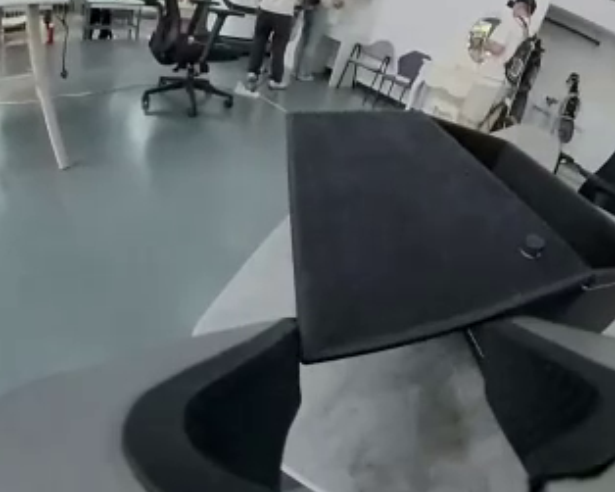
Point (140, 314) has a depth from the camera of 3 ft.
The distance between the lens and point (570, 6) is 7 ft.
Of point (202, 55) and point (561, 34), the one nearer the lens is point (202, 55).
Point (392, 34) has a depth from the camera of 10 ft.
